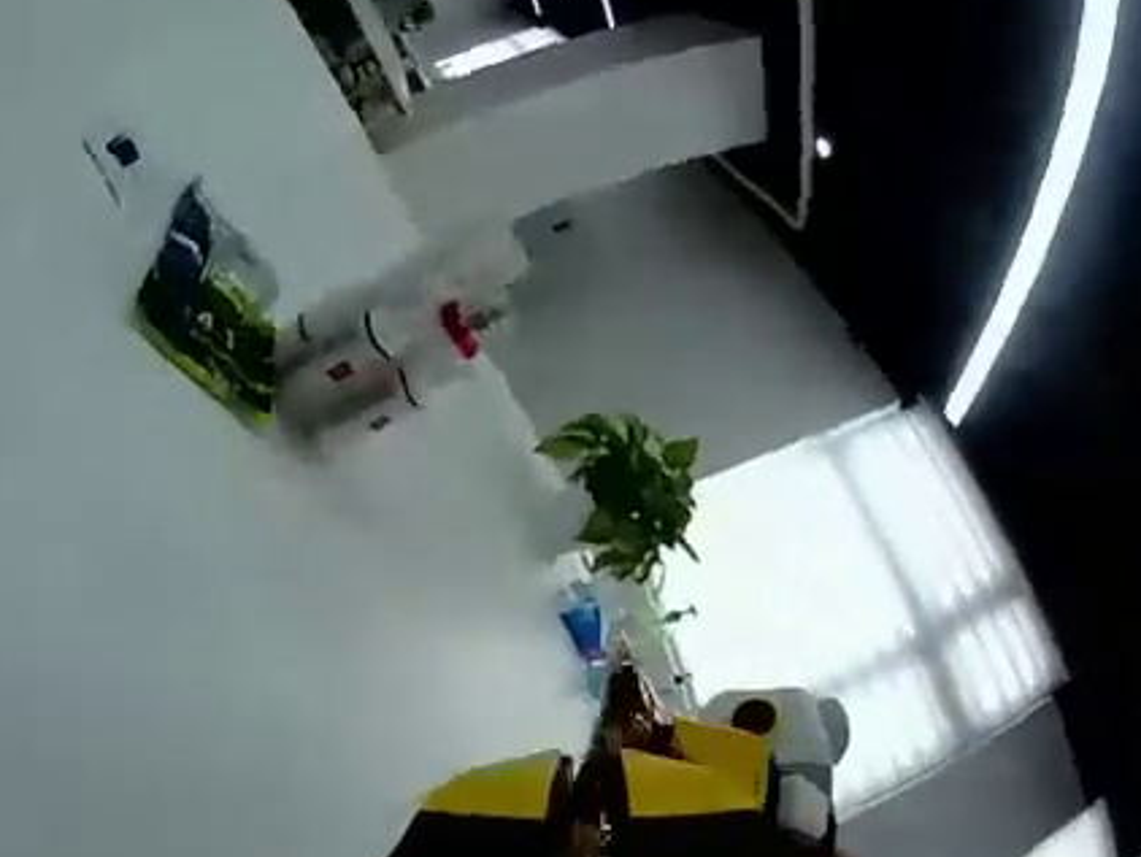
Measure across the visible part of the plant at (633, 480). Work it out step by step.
True size ~ 31.3 cm
Endpoints: (605, 417), (664, 548)
Size in pixels = sqrt((664 - 605)**2 + (548 - 417)**2) = 144 px
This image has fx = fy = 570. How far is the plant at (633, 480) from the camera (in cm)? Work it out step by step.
Depth = focal length * true size / size in pixels = 570 * 31.3 / 144 = 123.9 cm
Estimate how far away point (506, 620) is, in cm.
68.1
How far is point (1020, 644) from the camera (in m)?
2.036
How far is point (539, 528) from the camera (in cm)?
118.8
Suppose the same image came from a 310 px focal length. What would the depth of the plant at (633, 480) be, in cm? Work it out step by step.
Depth = focal length * true size / size in pixels = 310 * 31.3 / 144 = 67.4 cm
